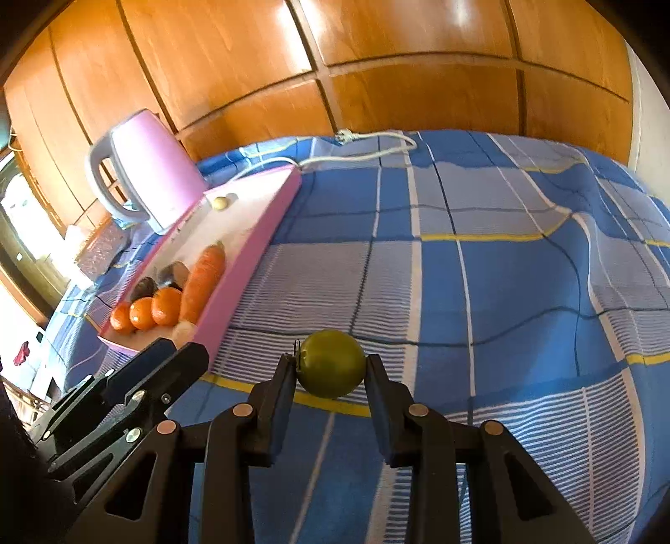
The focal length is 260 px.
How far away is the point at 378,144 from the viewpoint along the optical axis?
363 mm

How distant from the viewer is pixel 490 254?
7.20 inches

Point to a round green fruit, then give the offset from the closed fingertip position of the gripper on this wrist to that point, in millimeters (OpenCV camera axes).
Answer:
[333,363], offset (1, -7, -25)

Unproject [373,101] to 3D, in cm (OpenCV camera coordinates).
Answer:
(8.1, -35.3, 37.7)

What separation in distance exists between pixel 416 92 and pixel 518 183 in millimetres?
263

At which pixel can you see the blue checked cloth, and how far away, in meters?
(503, 272), 0.167 meters

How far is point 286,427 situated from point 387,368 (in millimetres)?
80

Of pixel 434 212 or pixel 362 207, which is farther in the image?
pixel 362 207

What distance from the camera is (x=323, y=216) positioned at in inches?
11.03

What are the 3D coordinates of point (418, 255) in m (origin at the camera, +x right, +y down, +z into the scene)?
(0.074, -0.030, 0.204)

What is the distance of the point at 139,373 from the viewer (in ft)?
0.379

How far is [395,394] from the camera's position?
8.6 cm

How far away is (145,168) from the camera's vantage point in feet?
1.035

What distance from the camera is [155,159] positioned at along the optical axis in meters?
0.321

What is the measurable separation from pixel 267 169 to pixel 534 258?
45.1 cm

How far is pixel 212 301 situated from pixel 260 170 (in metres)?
0.363

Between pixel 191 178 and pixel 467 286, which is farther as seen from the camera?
pixel 191 178

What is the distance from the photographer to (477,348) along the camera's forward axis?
0.137 metres

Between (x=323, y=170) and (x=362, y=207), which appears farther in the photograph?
(x=323, y=170)

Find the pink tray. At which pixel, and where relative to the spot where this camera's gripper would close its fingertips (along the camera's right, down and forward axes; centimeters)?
(251, 268), offset (-7.4, -5.8, 10.5)
